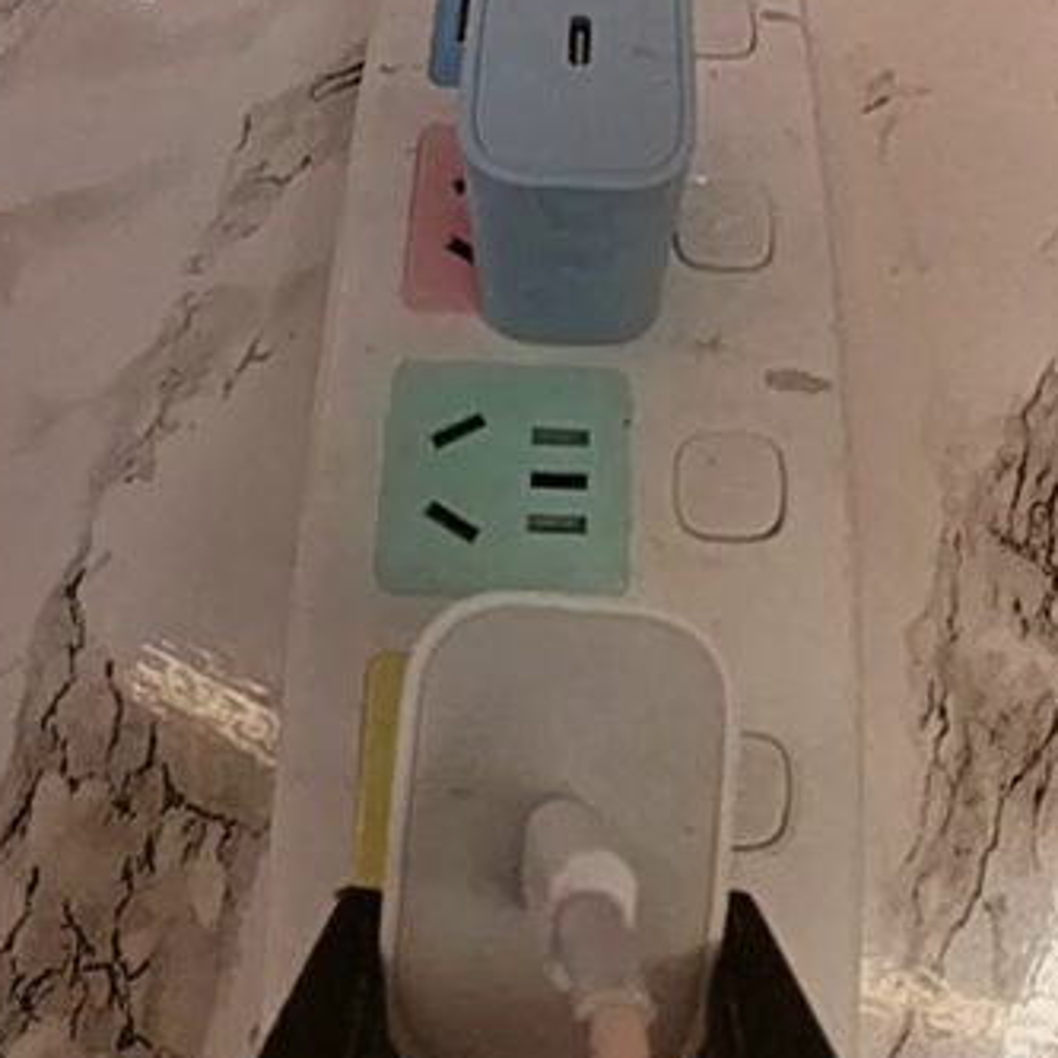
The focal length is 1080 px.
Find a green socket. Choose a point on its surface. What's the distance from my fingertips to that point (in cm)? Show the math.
Where the fingertips would meet: at (547, 949), depth: about 9.3 cm
Green socket: at (506, 462), depth: about 14.7 cm
Forward = object depth - fingertip depth = 14.7 - 9.3 = 5.4 cm
Right of the fingertips: about -0.5 cm
Down from the fingertips: about -4.3 cm
Total distance = sqrt(forward^2 + right^2 + down^2) = sqrt(5.4^2 + (-0.5)^2 + (-4.3)^2) = 6.9 cm
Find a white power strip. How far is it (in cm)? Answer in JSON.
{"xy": [741, 440], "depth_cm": 14.8}
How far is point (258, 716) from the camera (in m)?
0.16
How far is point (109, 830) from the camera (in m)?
0.15
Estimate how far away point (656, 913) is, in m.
0.08
